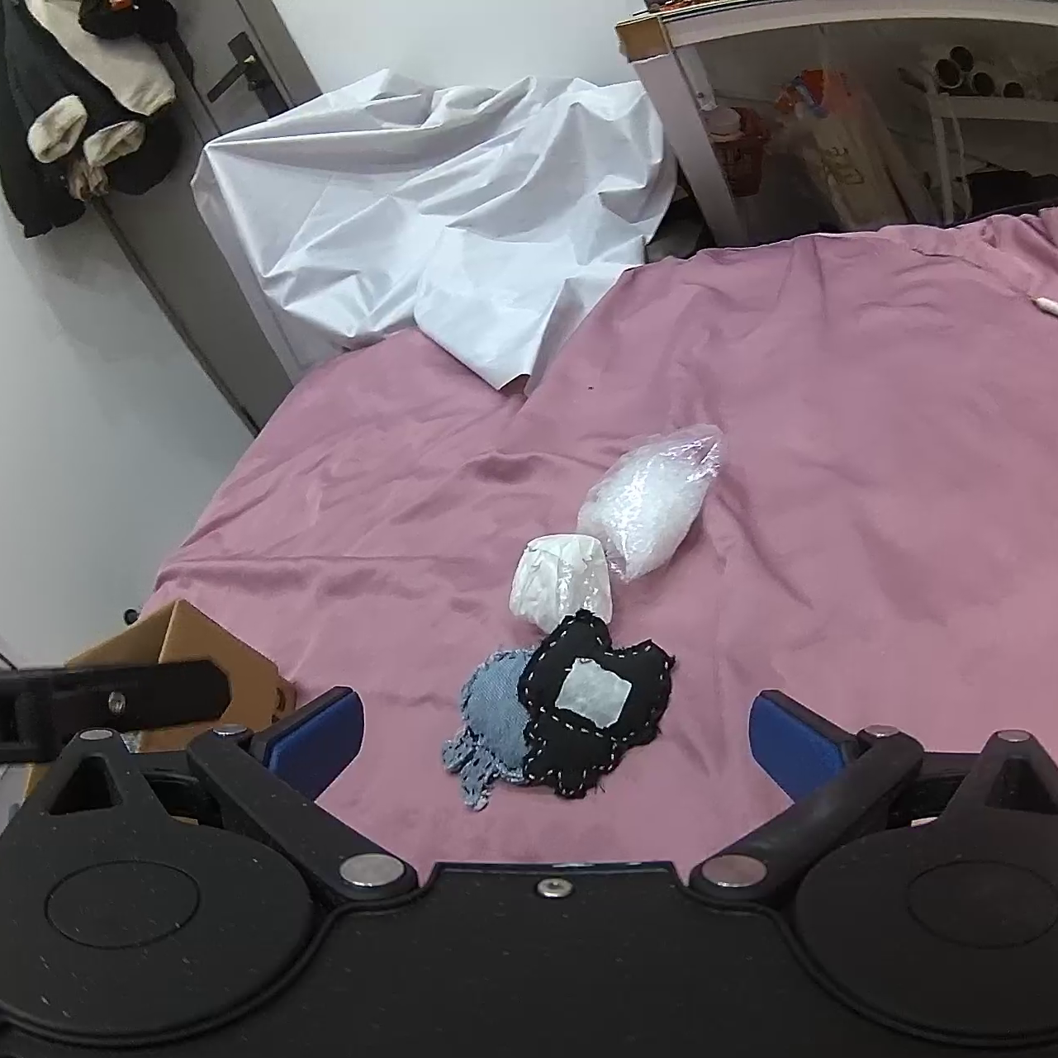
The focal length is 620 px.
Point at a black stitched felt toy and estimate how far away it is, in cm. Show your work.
Pixel: (571, 747)
Endpoints: (549, 786), (615, 649)
Apparent size = √((615 - 549)² + (786 - 649)²) = 152 px
Physical size ≈ 6.2 cm
Distance = focal length · physical size / apparent size = 620 · 6.2 / 152 = 25.3 cm
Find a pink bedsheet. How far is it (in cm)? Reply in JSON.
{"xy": [948, 531], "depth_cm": 24.1}
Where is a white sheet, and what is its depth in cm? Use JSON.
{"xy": [480, 218], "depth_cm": 65.9}
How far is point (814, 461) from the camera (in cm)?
29.7
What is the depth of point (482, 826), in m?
0.24
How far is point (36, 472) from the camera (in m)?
1.07
